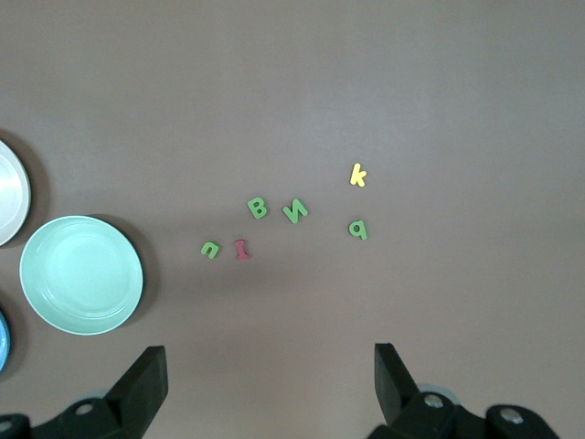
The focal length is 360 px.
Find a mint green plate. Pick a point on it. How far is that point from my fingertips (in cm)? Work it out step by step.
Where the fingertips would meet: pixel (271, 349), depth ≈ 16.4 cm
Mint green plate: pixel (79, 265), depth ≈ 58.0 cm
Forward = object depth - fingertip depth = 58.0 - 16.4 = 41.6 cm
Right of the fingertips ≈ -34.4 cm
Down from the fingertips ≈ 1.4 cm
Straight-line distance = √(forward² + right² + down²) = √(41.6² + (-34.4)² + 1.4²) = 54.0 cm
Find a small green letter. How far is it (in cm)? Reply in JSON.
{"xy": [356, 228], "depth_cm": 57.3}
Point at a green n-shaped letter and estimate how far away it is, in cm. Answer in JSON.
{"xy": [291, 212], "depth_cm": 56.8}
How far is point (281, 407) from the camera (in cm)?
62.1
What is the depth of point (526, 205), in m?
0.564
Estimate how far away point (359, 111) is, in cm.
54.7
